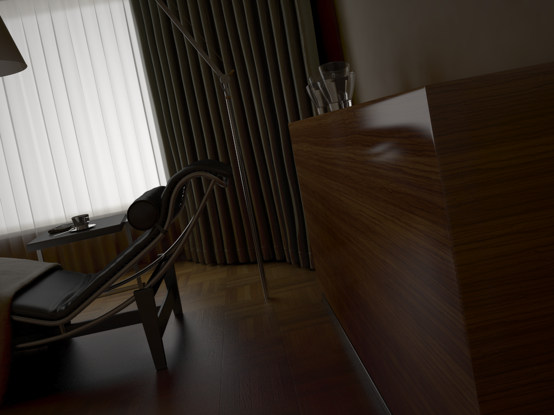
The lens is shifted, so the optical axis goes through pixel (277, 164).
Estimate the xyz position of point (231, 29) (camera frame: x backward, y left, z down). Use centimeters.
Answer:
(-304, 29, -86)

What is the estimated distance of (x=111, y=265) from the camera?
1978 mm

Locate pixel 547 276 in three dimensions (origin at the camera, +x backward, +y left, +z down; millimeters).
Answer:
(-687, -389, 162)

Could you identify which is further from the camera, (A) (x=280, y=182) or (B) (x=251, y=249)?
(B) (x=251, y=249)

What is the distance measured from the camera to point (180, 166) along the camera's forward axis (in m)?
3.57

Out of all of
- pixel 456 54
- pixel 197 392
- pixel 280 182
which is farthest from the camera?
pixel 280 182

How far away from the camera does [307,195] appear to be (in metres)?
2.13

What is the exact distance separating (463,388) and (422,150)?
0.37 metres

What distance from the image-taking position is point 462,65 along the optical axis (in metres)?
1.43

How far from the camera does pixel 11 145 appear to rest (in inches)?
144

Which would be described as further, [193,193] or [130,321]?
[193,193]

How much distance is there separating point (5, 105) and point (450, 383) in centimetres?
378

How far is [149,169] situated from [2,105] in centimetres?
119

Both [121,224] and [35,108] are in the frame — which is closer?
[121,224]

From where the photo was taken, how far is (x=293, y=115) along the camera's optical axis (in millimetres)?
2804

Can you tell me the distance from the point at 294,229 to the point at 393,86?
1286 millimetres

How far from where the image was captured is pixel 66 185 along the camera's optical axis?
3.69 meters

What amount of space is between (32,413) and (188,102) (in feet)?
6.83

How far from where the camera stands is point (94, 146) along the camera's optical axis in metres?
3.67

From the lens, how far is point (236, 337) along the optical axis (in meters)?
2.14

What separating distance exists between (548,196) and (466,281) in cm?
17

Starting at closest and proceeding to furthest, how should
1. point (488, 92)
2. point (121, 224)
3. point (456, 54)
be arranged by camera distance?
point (488, 92)
point (456, 54)
point (121, 224)

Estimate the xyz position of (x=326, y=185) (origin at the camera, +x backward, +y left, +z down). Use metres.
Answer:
(-1.58, -0.16, 0.07)
